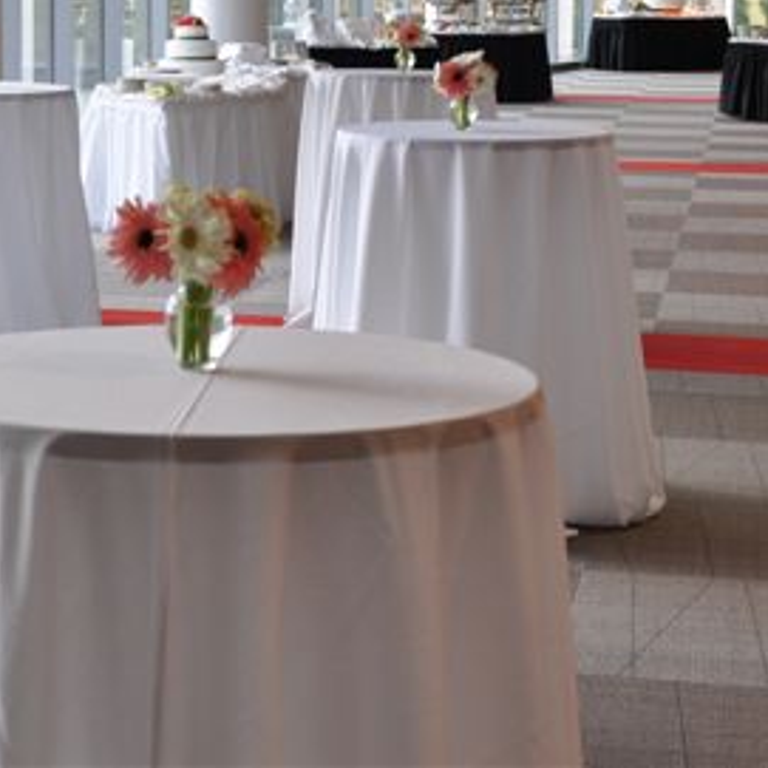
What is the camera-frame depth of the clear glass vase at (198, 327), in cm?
270.7
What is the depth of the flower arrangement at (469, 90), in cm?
553.5
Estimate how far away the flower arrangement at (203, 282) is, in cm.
260.7
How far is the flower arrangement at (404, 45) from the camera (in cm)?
955.5
